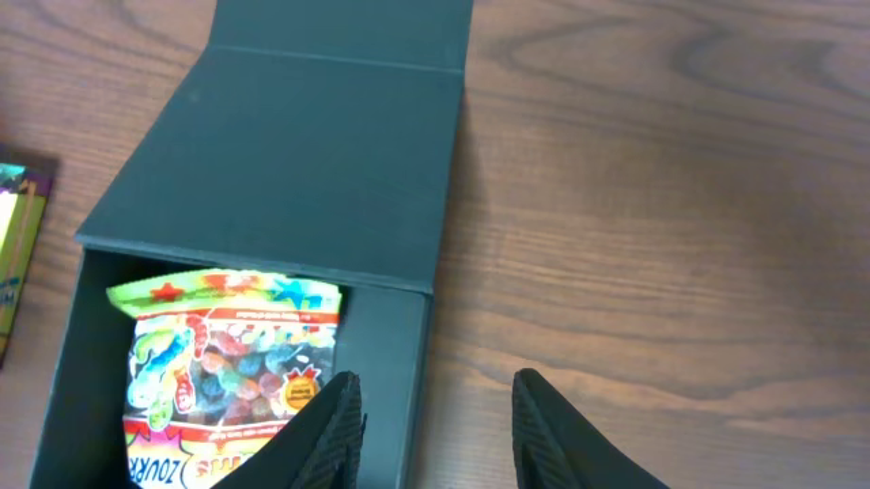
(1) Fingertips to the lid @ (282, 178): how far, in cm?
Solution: 20.7 cm
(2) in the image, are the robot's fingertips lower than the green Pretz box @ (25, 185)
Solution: Yes
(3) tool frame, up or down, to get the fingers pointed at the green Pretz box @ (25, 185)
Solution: Down
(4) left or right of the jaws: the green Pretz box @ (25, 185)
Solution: Left
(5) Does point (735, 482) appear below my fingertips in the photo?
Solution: Yes
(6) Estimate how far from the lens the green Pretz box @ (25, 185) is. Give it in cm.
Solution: 30.9 cm
